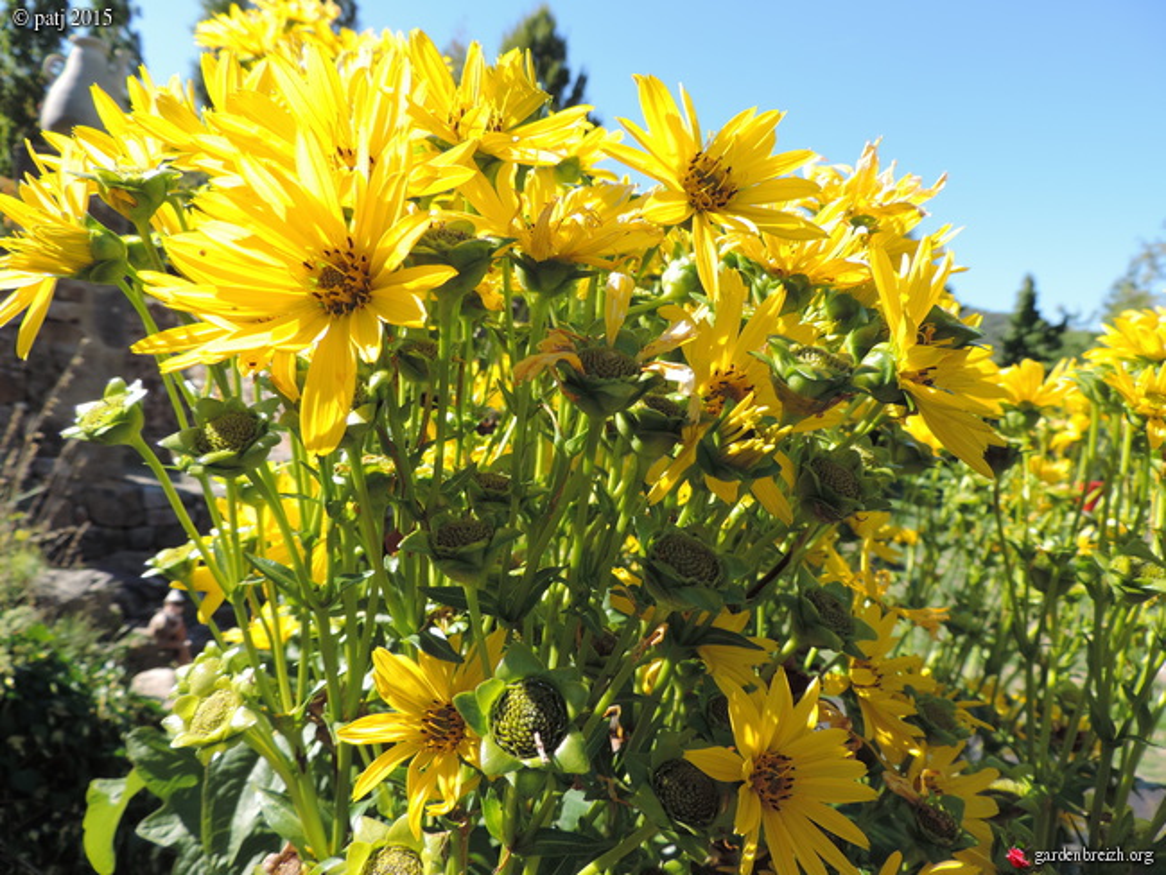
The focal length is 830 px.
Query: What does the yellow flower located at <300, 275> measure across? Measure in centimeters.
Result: 7.6
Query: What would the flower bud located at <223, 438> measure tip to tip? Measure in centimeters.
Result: 3.4
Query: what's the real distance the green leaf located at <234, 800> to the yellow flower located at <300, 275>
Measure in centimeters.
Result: 23.5
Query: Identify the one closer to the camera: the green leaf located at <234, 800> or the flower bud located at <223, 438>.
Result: flower bud
